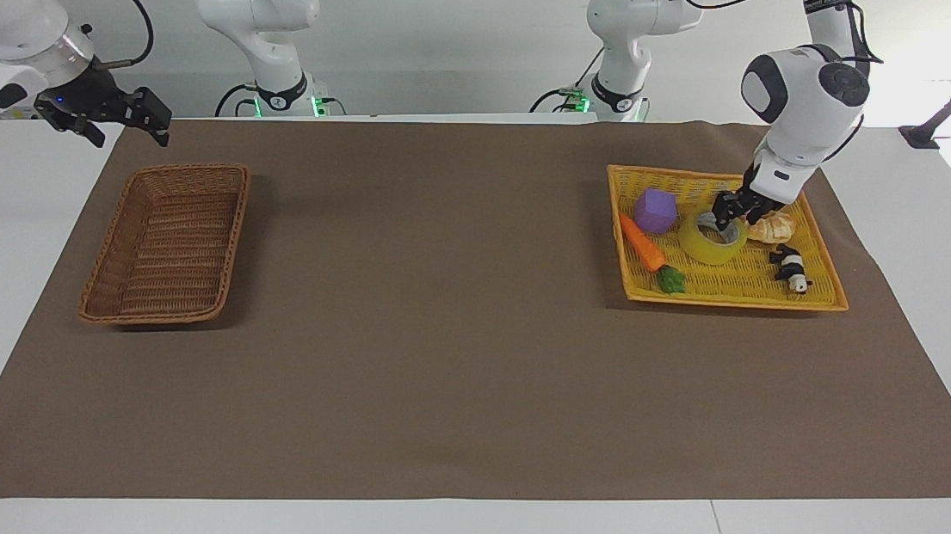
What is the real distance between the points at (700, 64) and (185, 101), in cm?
187.9
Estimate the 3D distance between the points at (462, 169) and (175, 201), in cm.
59.7
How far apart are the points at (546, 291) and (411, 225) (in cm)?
29.6
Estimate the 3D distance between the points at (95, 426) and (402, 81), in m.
1.426
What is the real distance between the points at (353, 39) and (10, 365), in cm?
129.6
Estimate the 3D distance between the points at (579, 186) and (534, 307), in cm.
31.9
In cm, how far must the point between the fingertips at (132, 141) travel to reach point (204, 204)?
33.2
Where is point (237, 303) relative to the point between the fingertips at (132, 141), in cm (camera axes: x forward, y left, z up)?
20.9, -6.7, -26.3
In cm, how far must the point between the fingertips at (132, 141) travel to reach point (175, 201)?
34.6
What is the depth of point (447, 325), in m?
0.947
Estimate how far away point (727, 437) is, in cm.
84.2
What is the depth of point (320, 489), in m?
0.787
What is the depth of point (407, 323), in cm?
94.8
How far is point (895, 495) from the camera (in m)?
0.804
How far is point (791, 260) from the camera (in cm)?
100.6
